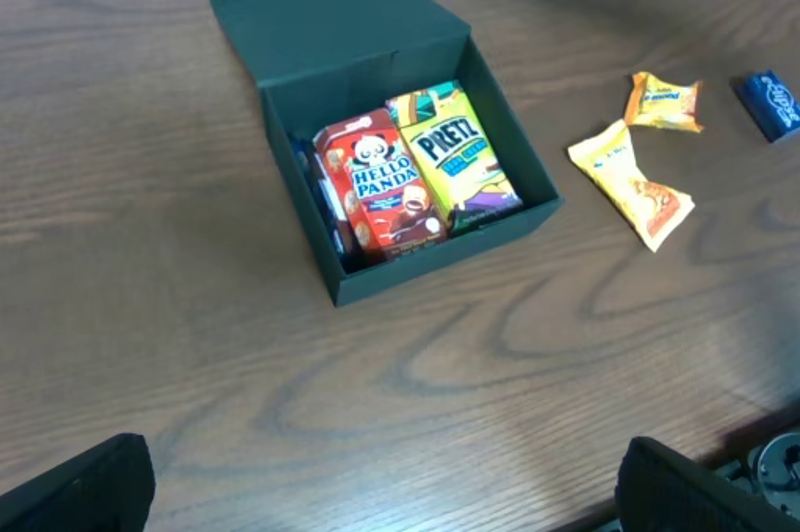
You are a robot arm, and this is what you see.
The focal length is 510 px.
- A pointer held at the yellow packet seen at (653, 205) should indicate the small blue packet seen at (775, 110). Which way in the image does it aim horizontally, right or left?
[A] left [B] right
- B
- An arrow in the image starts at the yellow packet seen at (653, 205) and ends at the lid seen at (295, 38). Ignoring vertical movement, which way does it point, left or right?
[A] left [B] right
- A
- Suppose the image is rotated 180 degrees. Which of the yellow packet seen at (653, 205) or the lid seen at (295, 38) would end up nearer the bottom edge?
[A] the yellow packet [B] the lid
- B
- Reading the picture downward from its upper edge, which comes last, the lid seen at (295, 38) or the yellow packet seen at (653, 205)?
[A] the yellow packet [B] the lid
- A
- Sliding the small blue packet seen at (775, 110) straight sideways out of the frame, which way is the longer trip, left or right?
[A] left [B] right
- A
